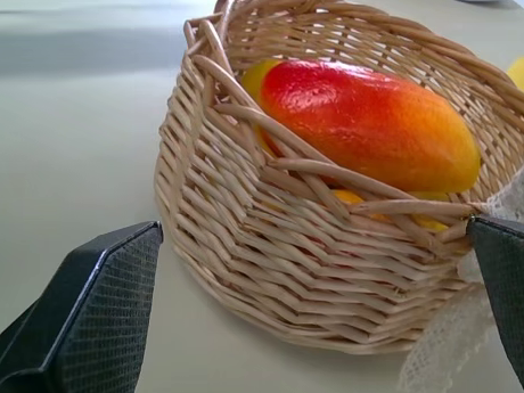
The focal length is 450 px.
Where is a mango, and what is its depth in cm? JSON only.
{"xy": [377, 124], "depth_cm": 19.8}
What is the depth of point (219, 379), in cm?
19.2
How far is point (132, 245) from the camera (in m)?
0.08
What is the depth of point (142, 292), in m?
0.09
